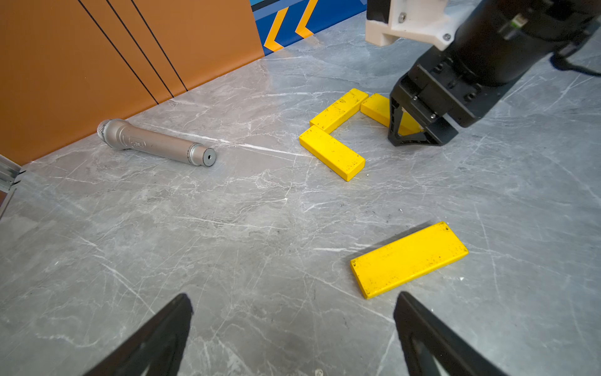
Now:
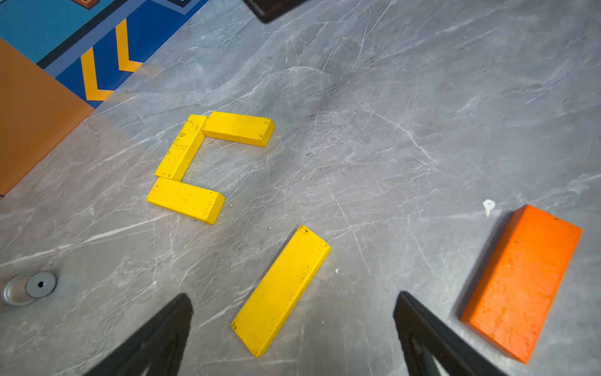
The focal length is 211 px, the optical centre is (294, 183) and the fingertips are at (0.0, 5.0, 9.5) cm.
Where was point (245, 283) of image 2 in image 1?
[364, 240]
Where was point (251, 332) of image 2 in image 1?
[369, 276]
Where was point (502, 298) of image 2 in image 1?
out of view
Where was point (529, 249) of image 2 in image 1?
out of view
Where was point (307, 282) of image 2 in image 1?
[433, 269]
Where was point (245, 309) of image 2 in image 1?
[367, 257]
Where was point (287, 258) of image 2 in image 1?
[420, 240]
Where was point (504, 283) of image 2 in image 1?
out of view
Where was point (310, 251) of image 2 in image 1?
[446, 246]
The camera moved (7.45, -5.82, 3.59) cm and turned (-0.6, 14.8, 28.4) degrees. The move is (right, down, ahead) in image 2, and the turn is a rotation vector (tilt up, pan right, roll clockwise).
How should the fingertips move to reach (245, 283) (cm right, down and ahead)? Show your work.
Same point in image 1: (364, 240)
Lens distortion: small
Without the rotation = (364, 240) rotated by (0.6, -14.8, -28.4) degrees = (326, 209)
Parallax in x = 326 - 245 = 81 px
Pixels from centre = 326 - 294 = 32 px
Depth = (focal length · move right - pixels from centre · move ahead) / parallax = (211 · 7.45 - 32 · 3.59) / 81 = (1571.95 - 114.88) / 81 = 1457.07 / 81 = 18.0 cm
Right of the camera ≈ -4.2 cm
Down from the camera ≈ 8.0 cm
From the fingertips = (right, down, depth) - fingertips = (-4.2, 8.0, 18.0) - (0.0, 5.0, 9.5) = (-4.2, 3.0, 8.5) cm
Would closing now pinch that exact spot? no
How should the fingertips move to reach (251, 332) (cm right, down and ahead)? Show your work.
Same point in image 1: (369, 276)
Lens distortion: small
Without the rotation = (369, 276) rotated by (0.6, -14.8, -28.4) degrees = (345, 236)
Parallax in y = 236 - 332 = -96 px
Pixels from centre = 236 - 183 = 53 px
Depth = (focal length · move down - pixels from centre · move ahead) / parallax = (211 · (-5.82) - 53 · 3.59) / (-96) = (-1228.02 - 190.27) / (-96) = -1418.29 / (-96) = 14.8 cm
Right of the camera ≈ -3.0 cm
Down from the camera ≈ 9.8 cm
From the fingertips = (right, down, depth) - fingertips = (-3.0, 9.8, 14.8) - (0.0, 5.0, 9.5) = (-3.0, 4.8, 5.3) cm
Would closing now pinch that exact spot? no
